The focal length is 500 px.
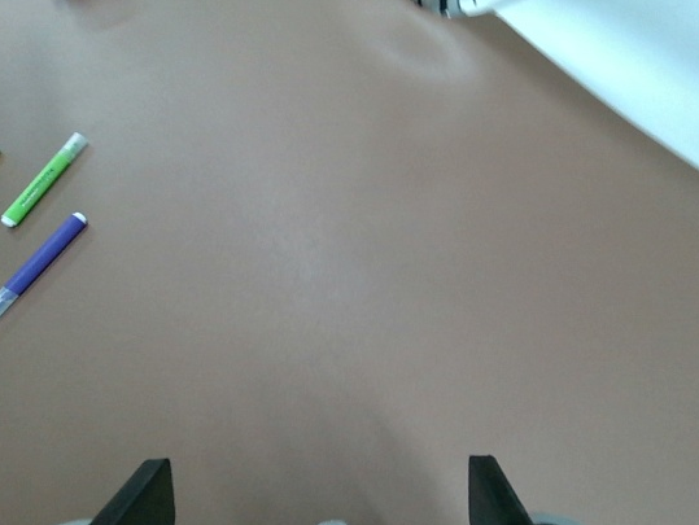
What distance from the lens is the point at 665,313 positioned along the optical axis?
1.105 ft

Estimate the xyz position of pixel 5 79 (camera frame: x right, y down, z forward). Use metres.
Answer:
(-0.482, -0.256, 0.713)

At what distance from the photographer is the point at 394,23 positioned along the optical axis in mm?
593

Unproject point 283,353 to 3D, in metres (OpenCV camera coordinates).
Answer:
(-0.050, 0.069, 0.380)

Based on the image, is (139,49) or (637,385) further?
(139,49)

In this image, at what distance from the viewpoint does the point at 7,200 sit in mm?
559

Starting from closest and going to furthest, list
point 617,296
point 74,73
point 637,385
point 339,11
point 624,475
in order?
point 624,475, point 637,385, point 617,296, point 339,11, point 74,73

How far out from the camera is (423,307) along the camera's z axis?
377 millimetres

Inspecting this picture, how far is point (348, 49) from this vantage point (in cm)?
58.3

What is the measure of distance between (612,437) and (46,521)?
384mm

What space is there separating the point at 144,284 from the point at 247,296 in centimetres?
10.3

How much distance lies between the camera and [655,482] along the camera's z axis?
28.2 centimetres

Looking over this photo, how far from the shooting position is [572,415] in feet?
1.023

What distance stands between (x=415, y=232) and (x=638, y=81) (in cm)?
26.0

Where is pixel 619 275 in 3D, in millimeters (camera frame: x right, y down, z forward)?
(195, 9, 359)

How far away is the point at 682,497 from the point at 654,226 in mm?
194

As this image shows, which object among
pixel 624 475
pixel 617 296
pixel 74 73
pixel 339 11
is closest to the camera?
pixel 624 475

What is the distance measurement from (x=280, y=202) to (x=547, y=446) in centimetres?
30.2

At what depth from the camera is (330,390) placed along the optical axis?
356 mm

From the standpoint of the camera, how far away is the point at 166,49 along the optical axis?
0.668 meters

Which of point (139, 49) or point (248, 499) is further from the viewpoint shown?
point (139, 49)

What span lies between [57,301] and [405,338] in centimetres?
32.3
